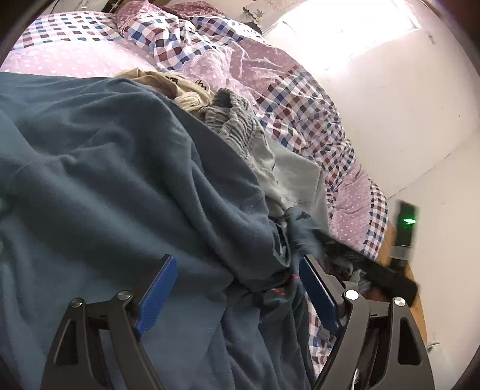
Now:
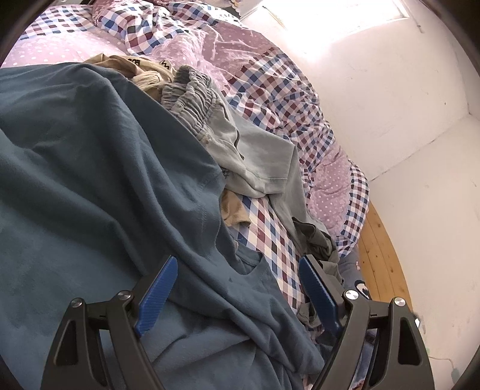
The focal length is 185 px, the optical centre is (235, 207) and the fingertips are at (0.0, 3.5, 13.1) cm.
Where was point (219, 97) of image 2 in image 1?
[259, 124]
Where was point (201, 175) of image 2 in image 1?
[250, 196]
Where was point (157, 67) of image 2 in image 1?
[195, 88]
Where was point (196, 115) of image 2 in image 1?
[240, 142]
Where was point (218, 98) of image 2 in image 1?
[258, 125]
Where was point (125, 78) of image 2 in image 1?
[169, 101]
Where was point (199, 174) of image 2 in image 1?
[247, 195]
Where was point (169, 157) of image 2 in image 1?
[219, 178]
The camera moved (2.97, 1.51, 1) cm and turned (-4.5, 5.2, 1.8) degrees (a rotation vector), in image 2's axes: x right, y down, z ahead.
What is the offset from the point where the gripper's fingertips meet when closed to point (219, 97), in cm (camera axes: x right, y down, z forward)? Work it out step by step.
Same point in image 1: (259, 124)
Lens distortion: too large to triangulate
Depth ≈ 22.3 cm
Right of the camera ≈ -2.2 cm
Down from the camera ≈ -15.2 cm
Offset = (right, down, depth) - fingertips = (-2.2, -15.2, 22.3) - (0.0, 3.5, 13.1) = (-2.2, -18.7, 9.2) cm
Would closing now pinch that exact spot? no
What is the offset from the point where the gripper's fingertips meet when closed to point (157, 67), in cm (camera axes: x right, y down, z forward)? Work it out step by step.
Same point in image 1: (195, 88)
Lens distortion: too large to triangulate
Depth ≈ 18.9 cm
Right of the camera ≈ -11.2 cm
Down from the camera ≈ -19.9 cm
Offset = (right, down, depth) - fingertips = (-11.2, -19.9, 18.9) - (0.0, 3.5, 13.1) = (-11.2, -23.4, 5.8) cm
Would closing now pinch that exact spot? no
